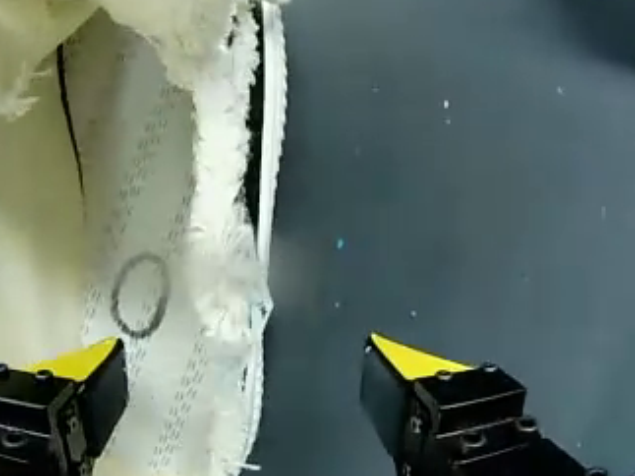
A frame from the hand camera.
Question: What's the range from the camera to the surface at (109, 109)?
Answer: 0.141 m.

Question: Depth of the surface at (366, 256) from the viewer?
Answer: 0.172 m.

Question: Which would the camera see as farther away: the surface at (577, 360) or the surface at (278, 297)?
Answer: The surface at (577, 360).

Question: Distance of the surface at (431, 321) from the lens?
Answer: 0.179 m.

Question: How far away from the viewer does the surface at (592, 331) sit?
Answer: 0.200 m.

Question: In the actual world, the surface at (431, 321) is how far from the surface at (278, 297)?
Answer: 0.070 m.

